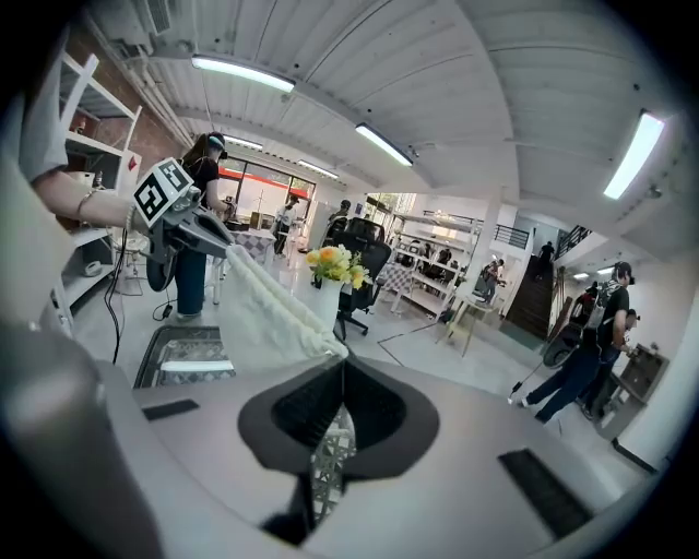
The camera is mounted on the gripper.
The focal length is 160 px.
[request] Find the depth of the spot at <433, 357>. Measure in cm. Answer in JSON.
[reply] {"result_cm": 176.5}
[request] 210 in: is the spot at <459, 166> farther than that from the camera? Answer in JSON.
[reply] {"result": false}
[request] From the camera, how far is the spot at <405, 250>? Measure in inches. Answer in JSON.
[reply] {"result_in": 142.8}
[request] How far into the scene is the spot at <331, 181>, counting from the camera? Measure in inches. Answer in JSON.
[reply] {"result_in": 197.7}
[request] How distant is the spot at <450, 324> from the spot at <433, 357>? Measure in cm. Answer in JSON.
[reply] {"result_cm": 65.0}
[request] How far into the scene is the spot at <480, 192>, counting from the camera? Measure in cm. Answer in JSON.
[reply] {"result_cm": 260.8}
